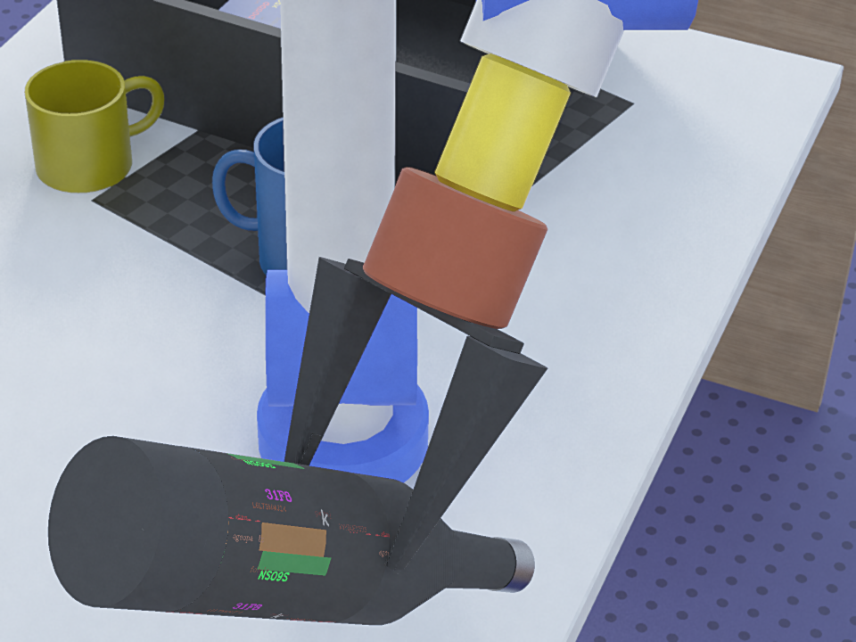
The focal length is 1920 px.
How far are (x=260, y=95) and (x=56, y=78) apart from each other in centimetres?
17.1

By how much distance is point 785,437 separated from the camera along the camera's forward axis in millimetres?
2354

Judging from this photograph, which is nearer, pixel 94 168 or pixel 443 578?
pixel 443 578

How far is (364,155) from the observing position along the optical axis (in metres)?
1.205

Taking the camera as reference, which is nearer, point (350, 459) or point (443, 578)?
point (443, 578)

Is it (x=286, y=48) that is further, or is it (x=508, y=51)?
(x=286, y=48)

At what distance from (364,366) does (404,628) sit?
0.566ft

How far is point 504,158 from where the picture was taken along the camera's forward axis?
91.5 centimetres

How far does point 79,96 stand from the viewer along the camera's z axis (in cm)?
161.9

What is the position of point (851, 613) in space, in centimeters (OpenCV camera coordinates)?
(47.2, 32.6, 214.4)

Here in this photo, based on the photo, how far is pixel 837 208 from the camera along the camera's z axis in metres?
2.191

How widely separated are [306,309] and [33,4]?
6.391ft

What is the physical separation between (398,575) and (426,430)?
1.327ft

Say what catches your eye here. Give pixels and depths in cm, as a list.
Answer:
- bottle [253, 539]: 86.8 cm

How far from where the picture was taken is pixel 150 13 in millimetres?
1602

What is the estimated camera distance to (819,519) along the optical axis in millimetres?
2251

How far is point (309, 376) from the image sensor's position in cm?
97.8

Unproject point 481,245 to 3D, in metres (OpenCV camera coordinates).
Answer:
(0.025, -0.036, 0.906)
